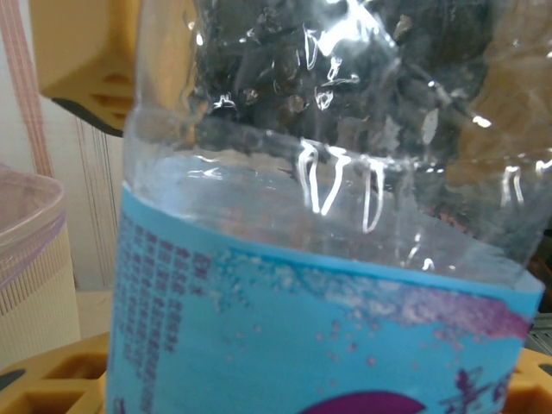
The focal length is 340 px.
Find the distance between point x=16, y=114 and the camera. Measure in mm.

~593 mm.

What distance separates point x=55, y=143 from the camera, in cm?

~62.6 cm.

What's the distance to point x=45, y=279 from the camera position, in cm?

~43.4 cm.

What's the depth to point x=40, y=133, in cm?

~61.4 cm.

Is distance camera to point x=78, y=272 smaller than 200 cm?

Yes.

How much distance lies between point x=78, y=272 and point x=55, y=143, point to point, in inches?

~11.9 in.

